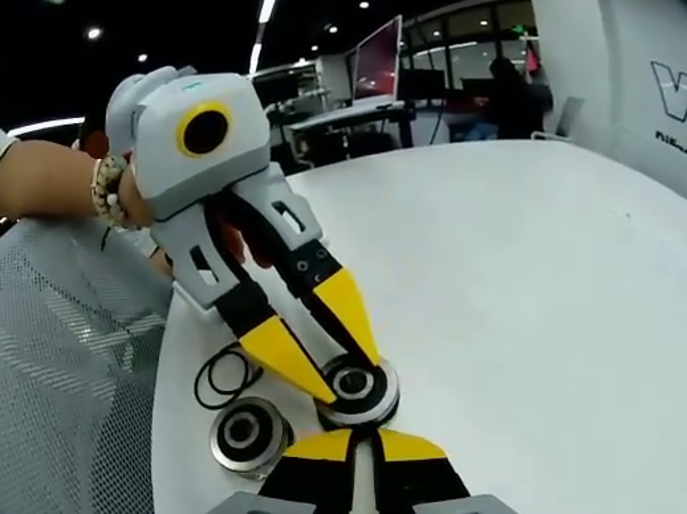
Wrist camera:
From where the camera stands, is the surface at (500,225) or the surface at (458,318) closer?
Answer: The surface at (458,318).
the surface at (301,313) further than 400 millimetres from cam
Answer: No.
Say the depth of the surface at (131,383). Use millimeters. No need to be exact.
Answer: 166 millimetres.
Looking from the camera, how much further away is the surface at (509,160) than the surface at (478,494) (millimeters)? No need to be exact.
Answer: 400 millimetres.
The surface at (210,97) is how far from the camera (millimeters)? No need to be exact.
Answer: 102 millimetres.
Next, the distance between the surface at (210,97) and the surface at (478,494). Use millimeters. No need to be exact.
Answer: 210 millimetres.
